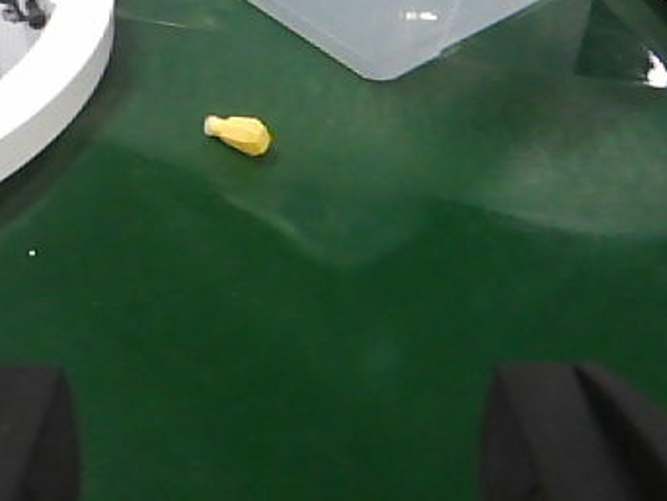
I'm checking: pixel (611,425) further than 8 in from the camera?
nope

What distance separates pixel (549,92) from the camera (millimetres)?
761 mm

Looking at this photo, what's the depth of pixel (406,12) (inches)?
27.4 in

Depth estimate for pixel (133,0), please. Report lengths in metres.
0.769 m

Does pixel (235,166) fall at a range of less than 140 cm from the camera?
yep

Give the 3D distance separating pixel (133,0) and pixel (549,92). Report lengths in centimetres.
34.1 cm

